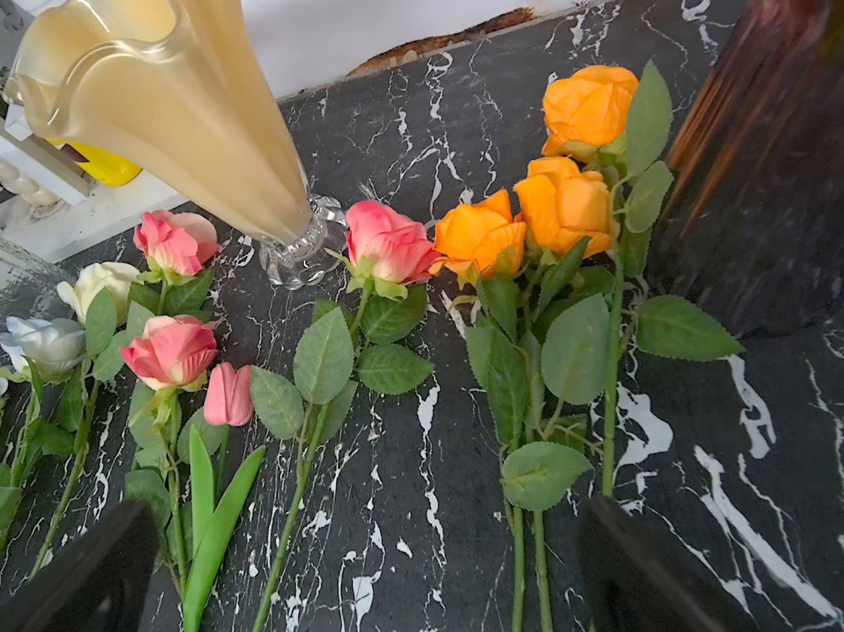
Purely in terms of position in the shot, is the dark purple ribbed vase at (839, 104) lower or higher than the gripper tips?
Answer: higher
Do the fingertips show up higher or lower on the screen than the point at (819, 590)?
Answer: higher
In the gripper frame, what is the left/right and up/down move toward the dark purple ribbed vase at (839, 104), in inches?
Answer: 6.0 inches right and 2.6 inches up
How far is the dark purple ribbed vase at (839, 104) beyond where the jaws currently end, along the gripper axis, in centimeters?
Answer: 8.9 centimeters
